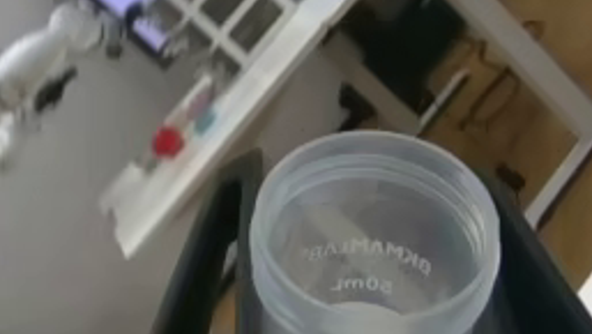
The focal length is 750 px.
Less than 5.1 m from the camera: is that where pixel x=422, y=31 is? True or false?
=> True.
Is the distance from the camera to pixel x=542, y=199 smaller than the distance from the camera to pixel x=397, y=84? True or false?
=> True.
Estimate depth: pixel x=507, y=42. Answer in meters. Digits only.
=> 1.7
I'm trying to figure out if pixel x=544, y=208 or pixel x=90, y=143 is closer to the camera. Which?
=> pixel x=544, y=208
